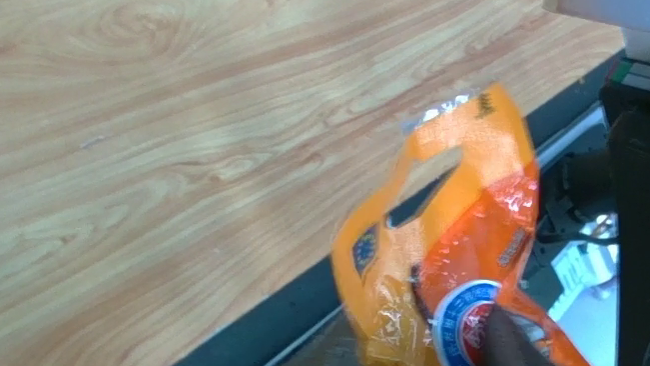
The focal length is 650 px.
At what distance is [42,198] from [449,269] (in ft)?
0.831

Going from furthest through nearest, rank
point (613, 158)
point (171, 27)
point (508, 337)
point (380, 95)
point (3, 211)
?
1. point (380, 95)
2. point (171, 27)
3. point (3, 211)
4. point (613, 158)
5. point (508, 337)

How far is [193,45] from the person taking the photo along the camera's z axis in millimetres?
396

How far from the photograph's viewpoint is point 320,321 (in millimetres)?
409

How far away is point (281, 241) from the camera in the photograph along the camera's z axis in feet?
1.317

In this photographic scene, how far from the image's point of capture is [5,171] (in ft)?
1.064

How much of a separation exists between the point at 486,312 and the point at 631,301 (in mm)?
69

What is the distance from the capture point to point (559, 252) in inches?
22.17

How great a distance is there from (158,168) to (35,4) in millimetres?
96

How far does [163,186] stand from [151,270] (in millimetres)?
46

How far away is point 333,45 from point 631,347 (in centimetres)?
33.3

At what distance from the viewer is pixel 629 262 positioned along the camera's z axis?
0.166 meters

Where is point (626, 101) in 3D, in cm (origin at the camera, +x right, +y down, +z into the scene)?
(7.6, -2.1, 15.5)

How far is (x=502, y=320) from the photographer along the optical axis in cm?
12.0

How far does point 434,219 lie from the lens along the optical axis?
13.4 centimetres

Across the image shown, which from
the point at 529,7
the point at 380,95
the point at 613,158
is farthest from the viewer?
the point at 529,7

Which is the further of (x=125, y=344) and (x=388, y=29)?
(x=388, y=29)

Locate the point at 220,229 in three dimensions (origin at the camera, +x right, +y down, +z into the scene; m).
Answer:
(-0.057, 0.027, 0.380)

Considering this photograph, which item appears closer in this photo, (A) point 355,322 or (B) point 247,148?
(A) point 355,322

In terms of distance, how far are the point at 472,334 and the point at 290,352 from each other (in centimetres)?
27.8

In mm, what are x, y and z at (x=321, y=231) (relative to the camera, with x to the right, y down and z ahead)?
(-1, 31, 422)

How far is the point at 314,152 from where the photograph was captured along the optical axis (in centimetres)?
43.2

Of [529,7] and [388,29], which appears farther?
[529,7]
